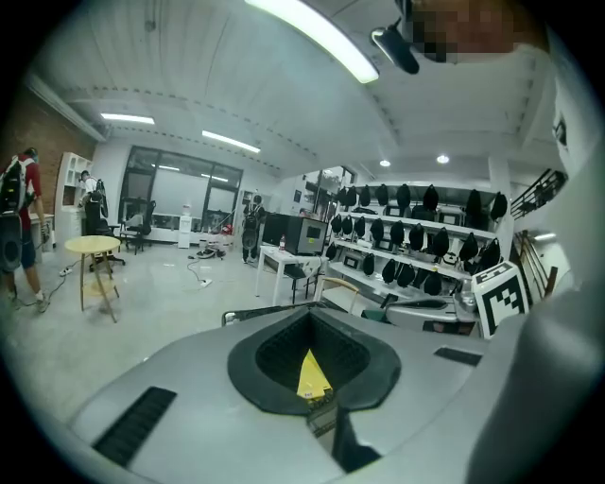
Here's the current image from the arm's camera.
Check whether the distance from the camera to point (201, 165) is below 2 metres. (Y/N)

N

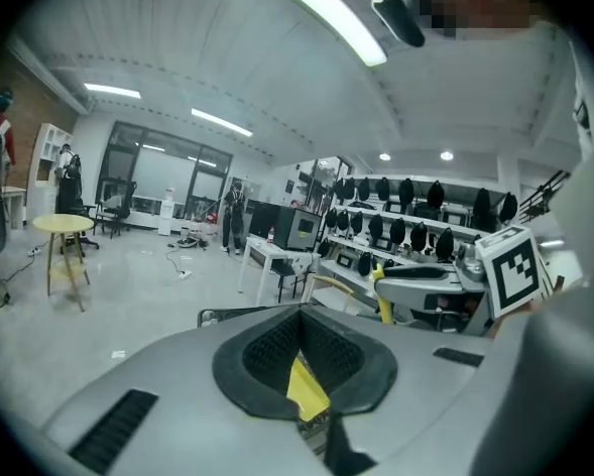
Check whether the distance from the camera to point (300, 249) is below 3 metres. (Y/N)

Y

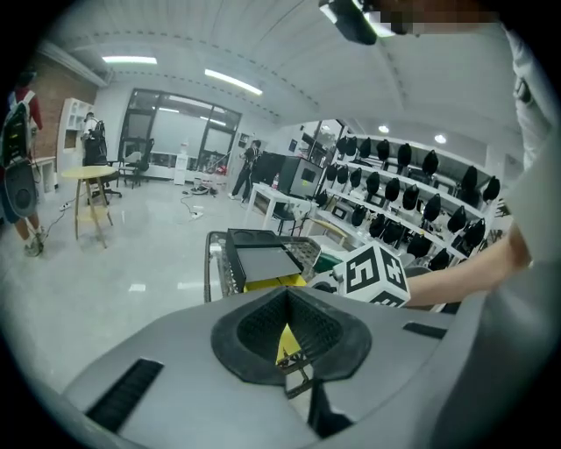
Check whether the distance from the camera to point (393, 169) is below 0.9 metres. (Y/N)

N

